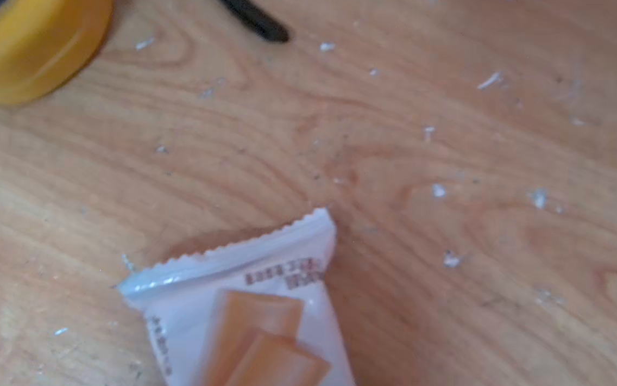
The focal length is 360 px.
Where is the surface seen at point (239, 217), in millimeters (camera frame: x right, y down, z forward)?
(-18, 6, 95)

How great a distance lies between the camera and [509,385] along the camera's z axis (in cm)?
9.4

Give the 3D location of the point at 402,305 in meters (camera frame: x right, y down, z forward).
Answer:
(0.024, 0.027, 0.095)

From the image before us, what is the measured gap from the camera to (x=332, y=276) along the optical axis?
3.73 inches

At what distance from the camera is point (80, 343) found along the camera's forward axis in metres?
0.089

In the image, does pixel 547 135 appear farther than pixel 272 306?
Yes

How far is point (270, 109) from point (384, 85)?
3.0 cm

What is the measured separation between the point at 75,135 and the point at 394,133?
0.279 feet

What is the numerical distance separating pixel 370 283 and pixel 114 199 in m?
0.071

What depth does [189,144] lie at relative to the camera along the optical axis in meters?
0.096

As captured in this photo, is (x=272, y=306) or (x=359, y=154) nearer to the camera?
(x=272, y=306)

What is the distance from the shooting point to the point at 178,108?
0.097 m

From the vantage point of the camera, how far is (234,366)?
75mm

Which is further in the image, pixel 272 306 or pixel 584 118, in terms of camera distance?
pixel 584 118

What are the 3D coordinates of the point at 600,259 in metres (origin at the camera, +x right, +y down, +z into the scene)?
(0.074, 0.016, 0.099)

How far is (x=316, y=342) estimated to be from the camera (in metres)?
0.078

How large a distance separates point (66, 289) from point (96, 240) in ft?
0.048

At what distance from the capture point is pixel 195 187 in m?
0.095

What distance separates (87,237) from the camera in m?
0.092

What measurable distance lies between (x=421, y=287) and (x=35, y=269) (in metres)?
0.102

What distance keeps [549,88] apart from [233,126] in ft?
0.271
